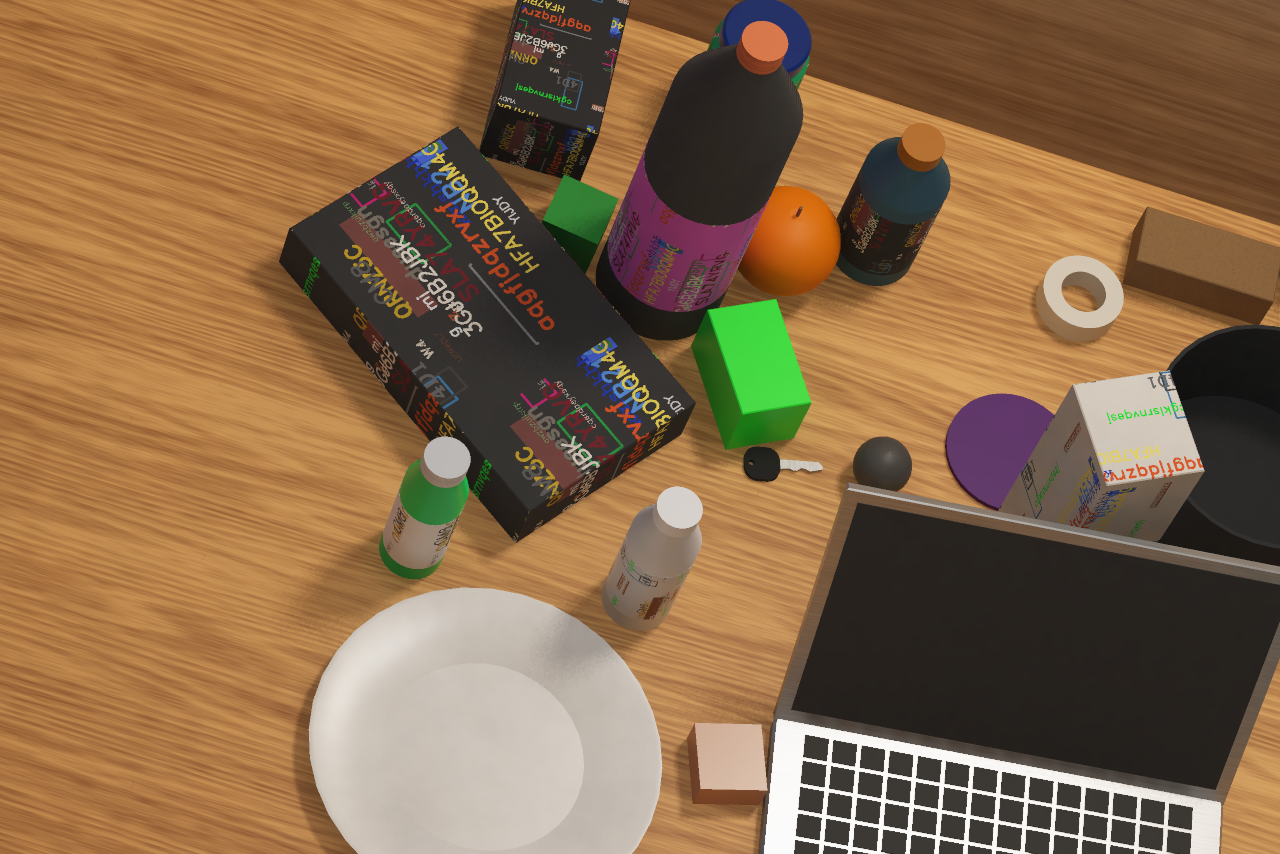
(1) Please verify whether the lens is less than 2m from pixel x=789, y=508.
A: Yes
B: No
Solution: B
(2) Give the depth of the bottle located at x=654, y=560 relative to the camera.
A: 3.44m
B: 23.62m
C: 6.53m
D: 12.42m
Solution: A
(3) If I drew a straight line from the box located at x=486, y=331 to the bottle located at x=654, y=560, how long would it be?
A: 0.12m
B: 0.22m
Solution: B
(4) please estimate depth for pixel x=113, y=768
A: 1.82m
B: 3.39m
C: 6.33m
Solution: B
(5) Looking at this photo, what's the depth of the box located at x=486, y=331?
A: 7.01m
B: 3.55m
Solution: B
